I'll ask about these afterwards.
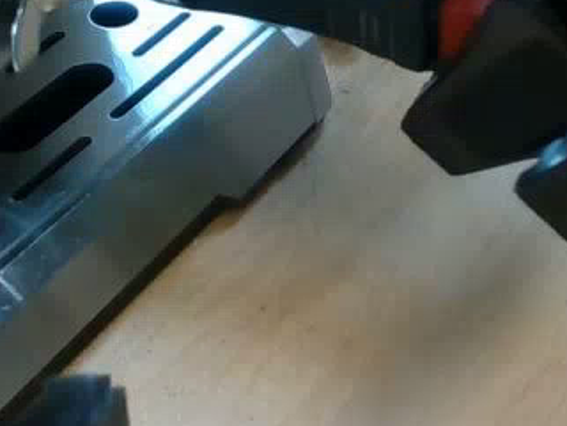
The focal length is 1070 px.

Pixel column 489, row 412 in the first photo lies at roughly 36.1 cm from the camera.
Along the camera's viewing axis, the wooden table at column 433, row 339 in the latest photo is 38.3 cm out.
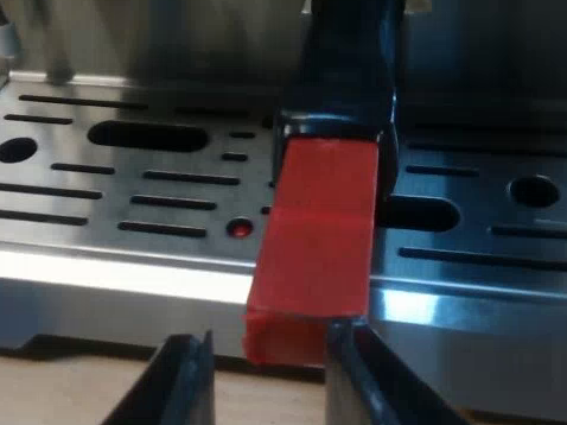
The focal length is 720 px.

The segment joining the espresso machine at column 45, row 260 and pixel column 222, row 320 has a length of 7.3 cm.
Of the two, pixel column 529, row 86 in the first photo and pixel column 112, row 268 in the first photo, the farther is pixel column 112, row 268 in the first photo.
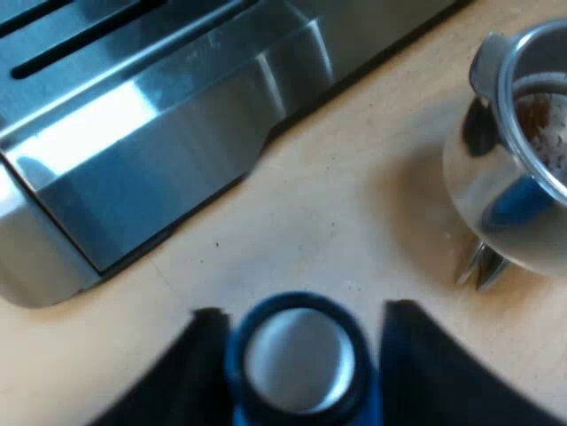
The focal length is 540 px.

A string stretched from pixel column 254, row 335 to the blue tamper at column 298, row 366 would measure 0.8 cm.
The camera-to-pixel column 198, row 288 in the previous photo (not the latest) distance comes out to 26.6 cm.
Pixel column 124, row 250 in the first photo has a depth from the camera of 36.0 cm.
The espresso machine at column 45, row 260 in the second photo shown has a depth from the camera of 27.6 cm.
